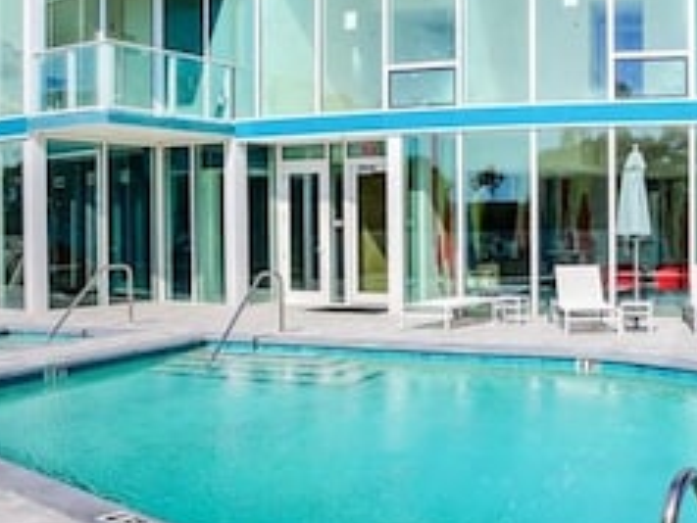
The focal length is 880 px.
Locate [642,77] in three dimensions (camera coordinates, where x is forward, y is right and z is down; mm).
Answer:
(12714, 4492, -2811)

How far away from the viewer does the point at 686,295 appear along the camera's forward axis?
1272 centimetres

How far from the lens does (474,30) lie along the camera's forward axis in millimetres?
13898

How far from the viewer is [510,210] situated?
536 inches

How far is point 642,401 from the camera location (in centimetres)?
833

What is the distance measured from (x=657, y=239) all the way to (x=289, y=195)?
6709mm

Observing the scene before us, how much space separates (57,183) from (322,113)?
4621 millimetres

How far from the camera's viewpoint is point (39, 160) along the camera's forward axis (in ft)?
50.8

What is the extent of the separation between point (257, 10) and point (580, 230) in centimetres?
706

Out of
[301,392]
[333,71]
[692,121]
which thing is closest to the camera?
[301,392]

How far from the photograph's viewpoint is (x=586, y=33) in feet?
42.9

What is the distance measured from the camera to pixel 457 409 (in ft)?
28.5

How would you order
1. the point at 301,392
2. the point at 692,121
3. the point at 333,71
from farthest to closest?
the point at 333,71
the point at 692,121
the point at 301,392

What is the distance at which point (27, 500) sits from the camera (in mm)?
5476

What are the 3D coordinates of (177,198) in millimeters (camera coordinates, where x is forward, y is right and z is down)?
(16830, -2966, -1191)

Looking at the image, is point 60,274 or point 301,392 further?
point 60,274

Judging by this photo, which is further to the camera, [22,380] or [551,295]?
[551,295]

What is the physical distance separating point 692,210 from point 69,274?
10519 mm

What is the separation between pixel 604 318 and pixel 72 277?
30.1 feet

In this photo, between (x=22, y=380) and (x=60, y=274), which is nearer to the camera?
(x=22, y=380)

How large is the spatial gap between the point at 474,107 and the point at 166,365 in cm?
598

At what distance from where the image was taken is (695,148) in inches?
491

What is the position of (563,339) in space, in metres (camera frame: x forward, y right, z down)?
(11.21, 2.82, 1.02)
